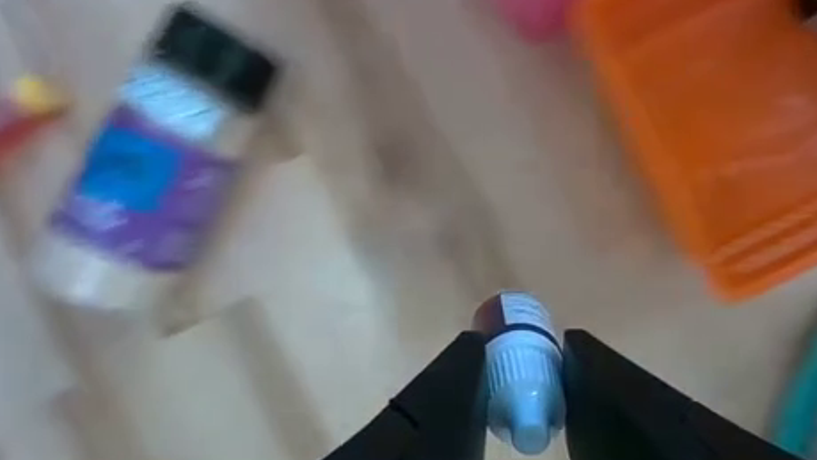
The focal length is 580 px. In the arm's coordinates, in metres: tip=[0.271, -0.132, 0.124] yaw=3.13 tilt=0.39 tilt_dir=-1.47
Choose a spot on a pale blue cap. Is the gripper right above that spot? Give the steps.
Pale blue cap: at (521, 373)
Spot straight below the gripper: (533, 362)
Gap right in the picture ≈ -0.003 m
Gap up in the picture ≈ 0.000 m
Picture right, in the arm's axes = (cos(yaw), sin(yaw)) = (cos(3.13), sin(3.13)) = (-1.000, 0.012)
Picture up, in the arm's axes = (-sin(yaw), cos(yaw)) = (-0.012, -1.000)
Move = gap right * picture right + gap up * picture up = -0.003 * (-1.000, 0.012) + 0.000 * (-0.012, -1.000) = (0.003, 0.000) m
Target = tip + move = (0.271, -0.132) + (0.003, 0.000) = (0.274, -0.132) m
Length of the move = sqrt(0.003^2 + 0.000^2) = 0.003 m
Lined up (within 0.02 m)? 0.003 < 0.02, so yes
